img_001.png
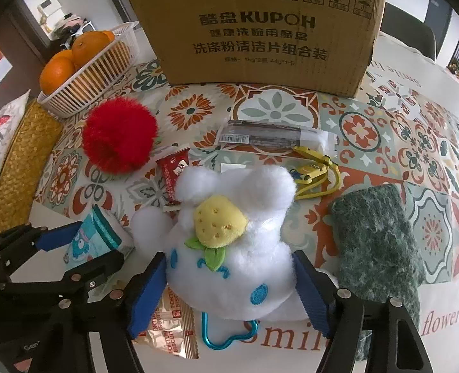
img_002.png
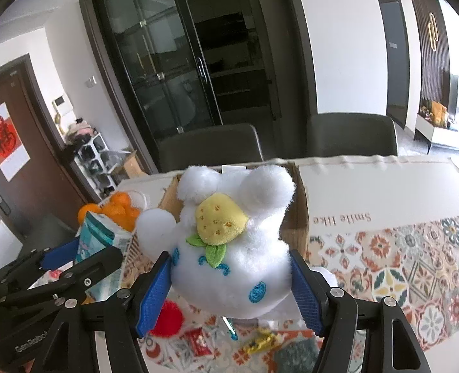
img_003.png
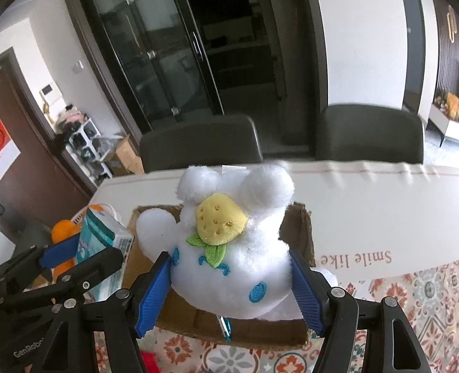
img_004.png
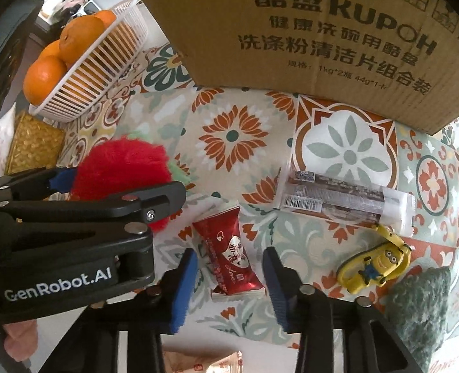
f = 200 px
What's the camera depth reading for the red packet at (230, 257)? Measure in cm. 11.4 centimeters
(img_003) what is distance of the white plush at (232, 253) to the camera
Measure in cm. 9.2 centimeters
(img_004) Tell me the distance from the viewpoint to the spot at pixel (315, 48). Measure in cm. 8.9 centimeters
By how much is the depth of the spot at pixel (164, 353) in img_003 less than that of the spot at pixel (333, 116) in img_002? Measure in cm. 34.9 centimeters
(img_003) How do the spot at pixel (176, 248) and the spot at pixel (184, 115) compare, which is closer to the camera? the spot at pixel (176, 248)
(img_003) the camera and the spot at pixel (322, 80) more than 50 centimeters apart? yep
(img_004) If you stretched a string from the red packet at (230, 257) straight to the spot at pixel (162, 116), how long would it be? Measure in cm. 14.3 centimeters
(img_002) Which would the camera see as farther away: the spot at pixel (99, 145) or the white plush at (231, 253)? the spot at pixel (99, 145)
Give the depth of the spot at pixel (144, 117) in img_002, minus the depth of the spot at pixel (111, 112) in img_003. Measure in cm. 20.5 centimeters
